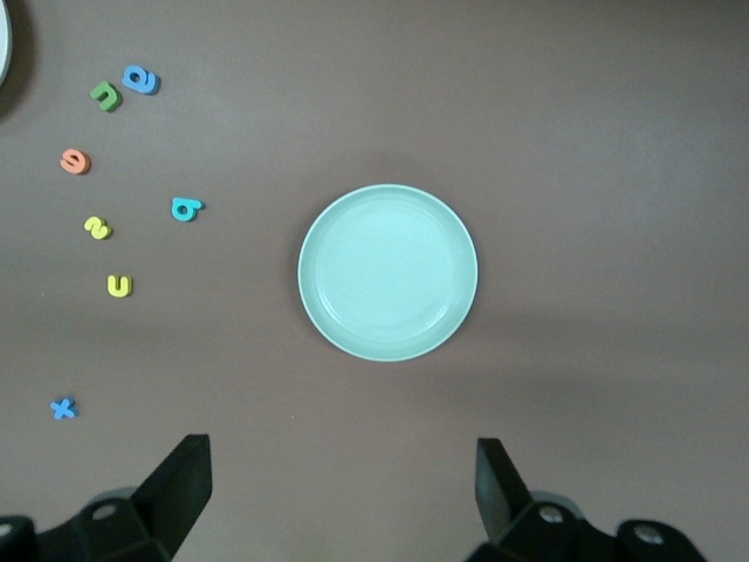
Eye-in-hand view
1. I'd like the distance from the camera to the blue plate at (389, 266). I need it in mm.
519 millimeters
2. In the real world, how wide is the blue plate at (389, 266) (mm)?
198 millimeters
